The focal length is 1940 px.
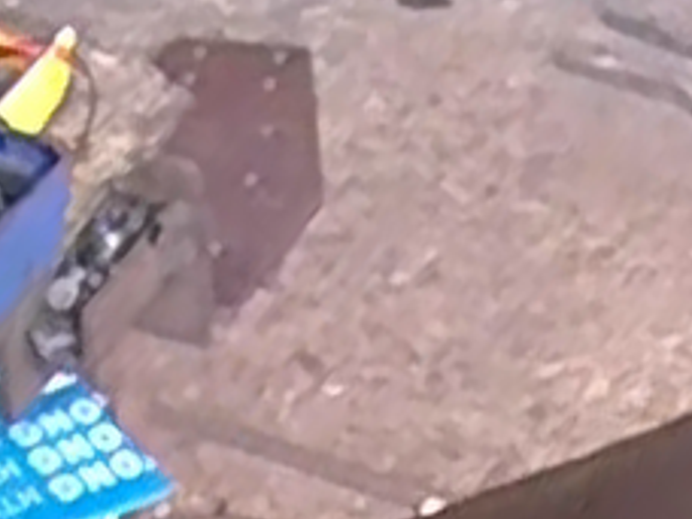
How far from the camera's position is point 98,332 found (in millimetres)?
1004

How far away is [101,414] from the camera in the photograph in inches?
47.26

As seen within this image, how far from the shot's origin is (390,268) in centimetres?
153.6

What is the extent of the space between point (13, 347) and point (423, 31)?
94.5 centimetres

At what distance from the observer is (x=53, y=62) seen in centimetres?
109.7

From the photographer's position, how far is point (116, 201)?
1035mm

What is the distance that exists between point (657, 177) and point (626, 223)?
3.14 inches

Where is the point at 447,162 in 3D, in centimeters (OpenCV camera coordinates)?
(8.6, -8.3, 167.2)

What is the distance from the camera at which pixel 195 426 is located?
4.527 ft

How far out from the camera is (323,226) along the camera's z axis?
61.98 inches

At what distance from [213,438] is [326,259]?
21.7 centimetres

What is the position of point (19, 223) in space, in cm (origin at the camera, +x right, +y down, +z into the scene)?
(-15.9, -1.8, 93.7)

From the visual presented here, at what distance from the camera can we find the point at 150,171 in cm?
107.2

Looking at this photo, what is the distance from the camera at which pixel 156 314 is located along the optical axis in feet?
3.41

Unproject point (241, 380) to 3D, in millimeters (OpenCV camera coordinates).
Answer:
(-77, 89, 1417)
